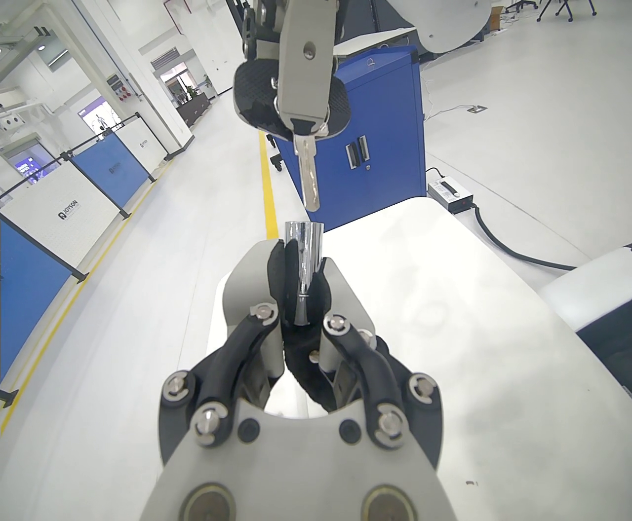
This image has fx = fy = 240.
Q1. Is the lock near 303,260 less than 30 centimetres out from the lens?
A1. yes

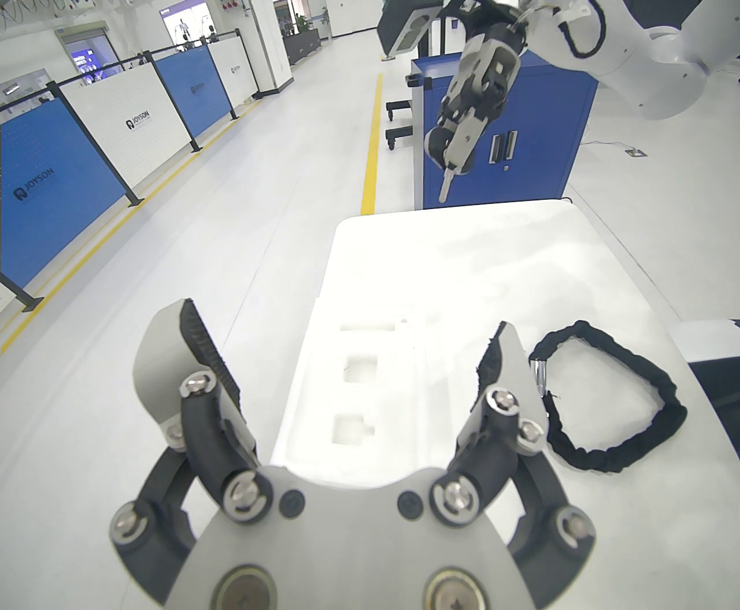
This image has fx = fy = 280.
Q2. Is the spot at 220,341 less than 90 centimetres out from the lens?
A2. no

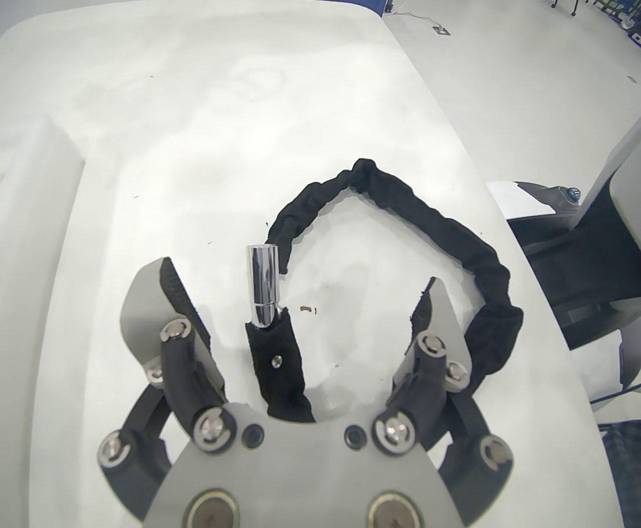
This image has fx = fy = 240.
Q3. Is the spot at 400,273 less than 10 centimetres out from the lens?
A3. no

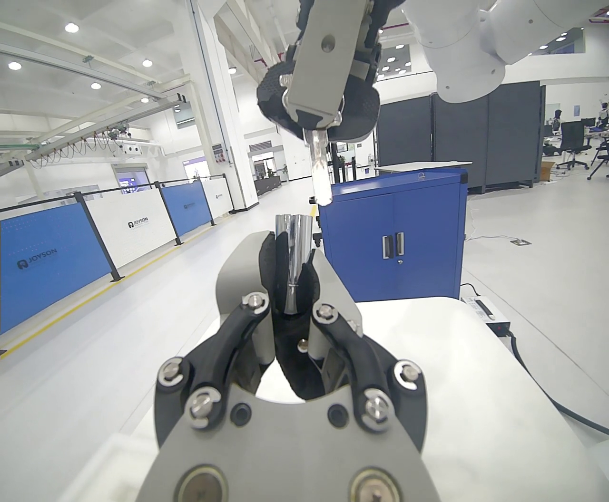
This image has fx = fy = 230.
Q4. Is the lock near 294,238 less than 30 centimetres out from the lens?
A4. yes

